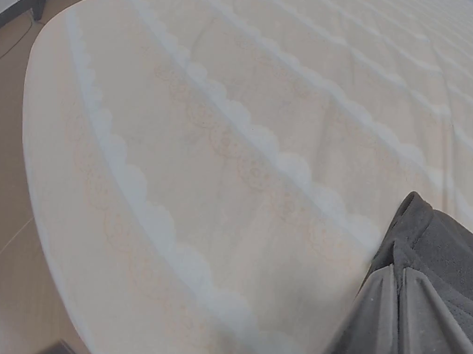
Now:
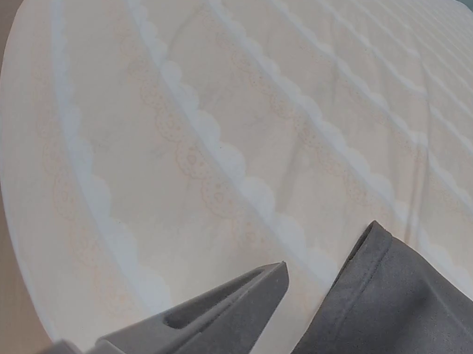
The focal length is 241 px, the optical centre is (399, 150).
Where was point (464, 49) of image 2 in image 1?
[470, 32]
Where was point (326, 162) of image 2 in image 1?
[355, 136]
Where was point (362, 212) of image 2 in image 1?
[397, 178]
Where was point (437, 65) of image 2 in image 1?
[447, 47]
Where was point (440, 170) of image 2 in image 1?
[467, 138]
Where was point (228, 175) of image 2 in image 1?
[263, 152]
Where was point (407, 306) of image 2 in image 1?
[456, 265]
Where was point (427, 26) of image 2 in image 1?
[431, 15]
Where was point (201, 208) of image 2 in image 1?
[238, 184]
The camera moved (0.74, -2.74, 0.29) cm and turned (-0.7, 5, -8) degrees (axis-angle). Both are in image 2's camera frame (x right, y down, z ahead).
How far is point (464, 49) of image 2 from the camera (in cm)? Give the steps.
Match in image 1: (470, 32)
Lens distortion: too large to triangulate
Depth by eye ~ 57.6 cm
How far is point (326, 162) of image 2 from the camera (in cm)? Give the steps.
Match in image 1: (355, 136)
Lens distortion: small
Without the rotation = (355, 136) rotated by (0.7, -5, 8) degrees = (336, 125)
Disparity in y = 125 - 162 = -37 px
Pixels from centre = 125 - 150 = -25 px
Depth = (focal length * move down - pixels from centre * move ahead) / disparity = (241 * (-2.74) - (-25) * 0.29) / (-37) = (-660.34 - (-7.25)) / (-37) = -653.09 / (-37) = 17.7 cm
